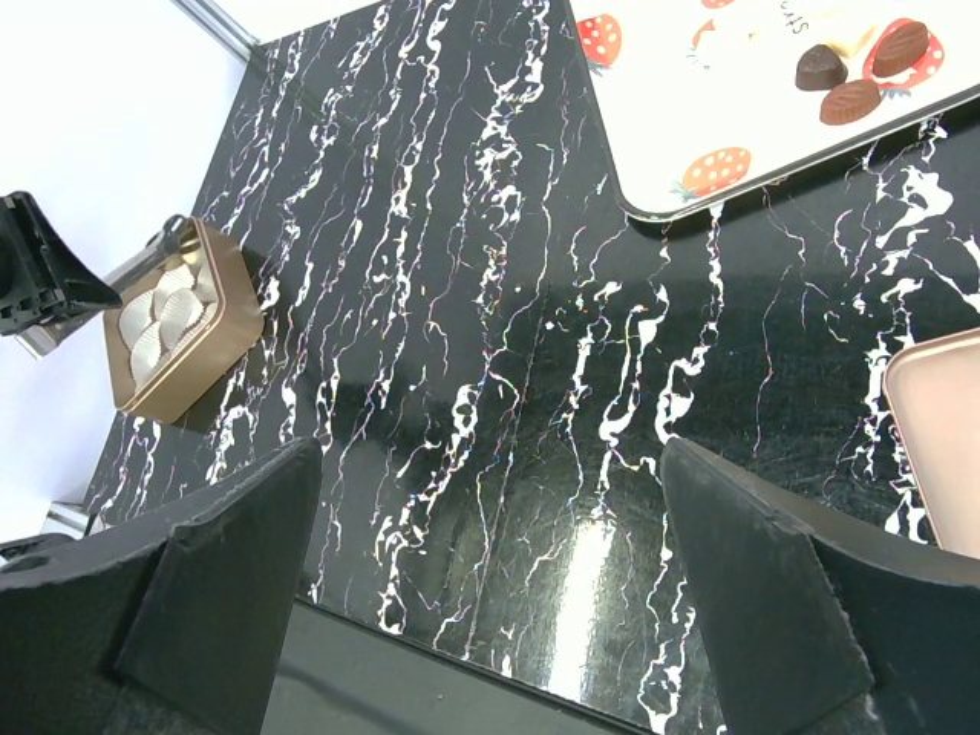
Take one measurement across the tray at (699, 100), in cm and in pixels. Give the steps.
Real span: about 24.4 cm
Edges: (597, 110), (945, 110)
Span in the image = 945 - 597 = 348 px
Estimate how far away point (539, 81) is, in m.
0.572
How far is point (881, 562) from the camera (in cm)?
7.1
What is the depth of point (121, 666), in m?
0.071
